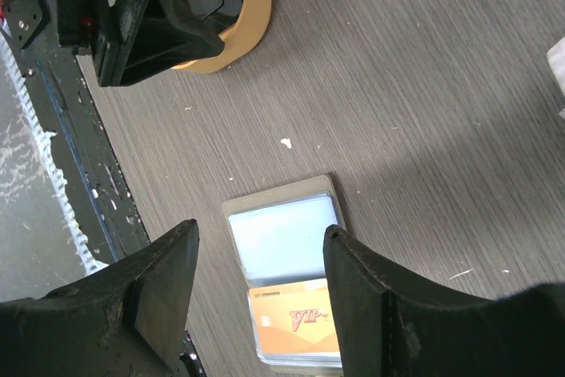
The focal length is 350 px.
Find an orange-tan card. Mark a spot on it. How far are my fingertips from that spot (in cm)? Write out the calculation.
Where the fingertips would meet: pixel (259, 231), depth ≈ 14.9 cm
Orange-tan card: pixel (290, 305), depth ≈ 27.4 cm
Forward = object depth − fingertip depth = 27.4 − 14.9 = 12.5 cm
Right of the fingertips ≈ 2.2 cm
Down from the fingertips ≈ 7.4 cm
Total distance = √(forward² + right² + down²) = √(12.5² + 2.2² + 7.4²) = 14.7 cm
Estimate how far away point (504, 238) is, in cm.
21.2
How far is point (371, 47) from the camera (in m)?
0.234
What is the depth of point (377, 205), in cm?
24.8
